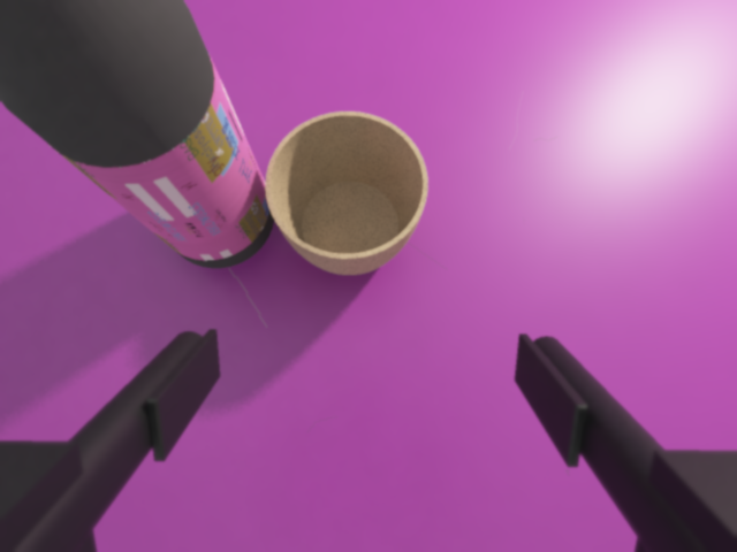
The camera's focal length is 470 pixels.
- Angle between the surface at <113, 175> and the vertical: 0°
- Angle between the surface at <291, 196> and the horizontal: 79°
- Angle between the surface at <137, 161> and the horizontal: 89°
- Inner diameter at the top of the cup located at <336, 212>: 6.7 centimetres
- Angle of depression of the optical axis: 74°
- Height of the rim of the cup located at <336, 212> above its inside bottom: 5.1 centimetres
